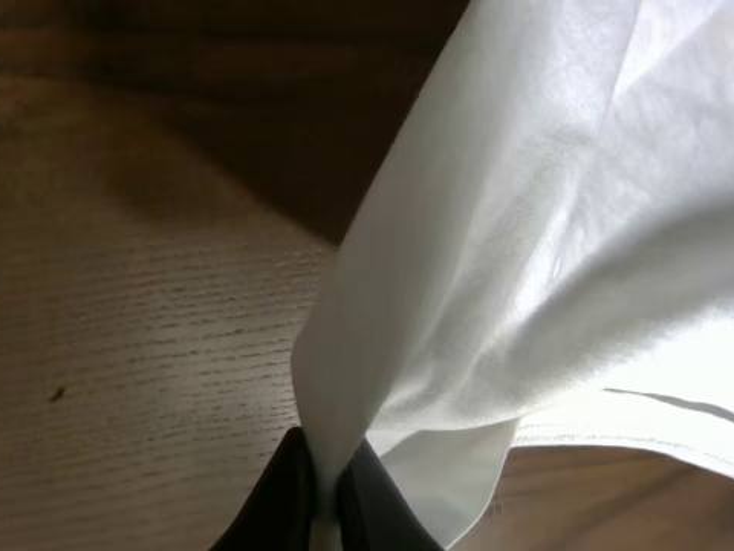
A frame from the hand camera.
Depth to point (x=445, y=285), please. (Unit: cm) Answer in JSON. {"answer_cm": 16}
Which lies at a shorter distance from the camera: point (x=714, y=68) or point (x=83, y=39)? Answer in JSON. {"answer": "point (x=83, y=39)"}
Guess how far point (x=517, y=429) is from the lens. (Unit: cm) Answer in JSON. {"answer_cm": 20}
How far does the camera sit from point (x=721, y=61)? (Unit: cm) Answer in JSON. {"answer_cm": 18}
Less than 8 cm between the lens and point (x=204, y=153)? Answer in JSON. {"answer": false}
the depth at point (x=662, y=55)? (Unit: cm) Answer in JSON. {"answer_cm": 17}
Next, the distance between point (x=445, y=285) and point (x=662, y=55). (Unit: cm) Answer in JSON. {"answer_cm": 11}
